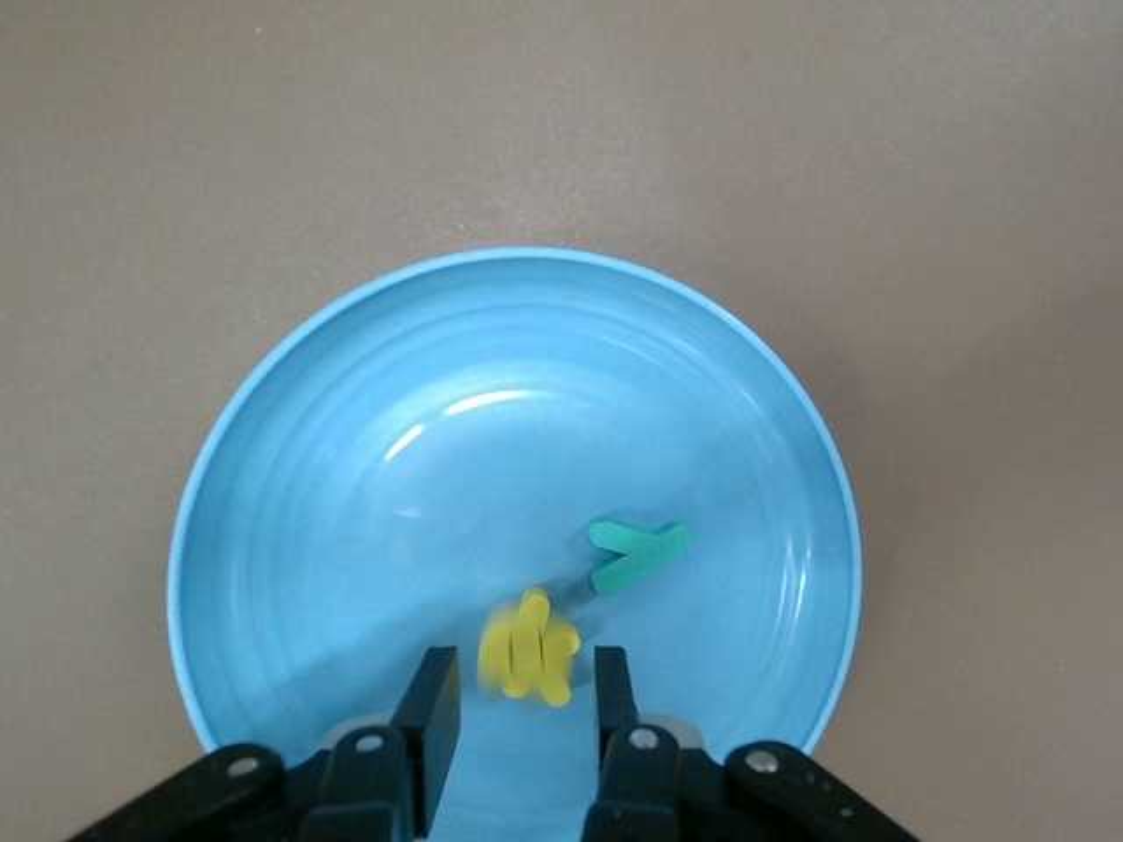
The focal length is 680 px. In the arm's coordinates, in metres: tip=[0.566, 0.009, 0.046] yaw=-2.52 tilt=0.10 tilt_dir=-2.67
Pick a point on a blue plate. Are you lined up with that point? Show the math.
Blue plate: at (411, 465)
Where the gripper would land: (519, 623)
Offset right in the picture ~ -0.031 m
Offset up in the picture ~ 0.047 m
Picture right, in the arm's axes = (cos(yaw), sin(yaw)) = (cos(-2.52), sin(-2.52)) = (-0.813, -0.582)
Picture up, in the arm's axes = (-sin(yaw), cos(yaw)) = (0.582, -0.813)
Move = offset right * picture right + offset up * picture up = -0.031 * (-0.813, -0.582) + 0.047 * (0.582, -0.813) = (0.053, -0.020) m
New position = tip + move = (0.566, 0.009) + (0.053, -0.020) = (0.619, -0.011) m
Distance to move = sqrt(0.053**2 + (-0.020)**2) = 0.057 m
Lined up (within 0.02 m)? 0.057 >= 0.02, so no
